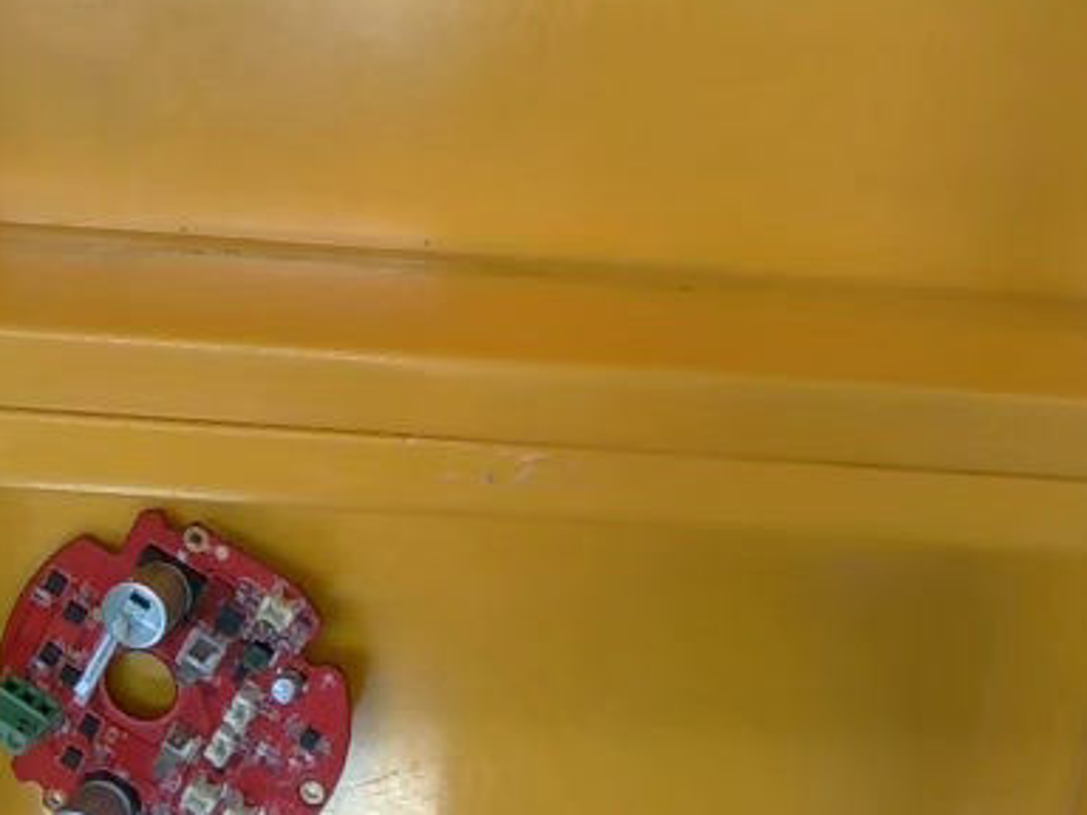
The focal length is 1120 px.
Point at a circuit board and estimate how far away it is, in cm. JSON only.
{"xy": [250, 742], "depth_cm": 27.0}
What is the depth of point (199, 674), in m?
0.27
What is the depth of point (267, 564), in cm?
27.0
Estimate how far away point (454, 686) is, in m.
0.28
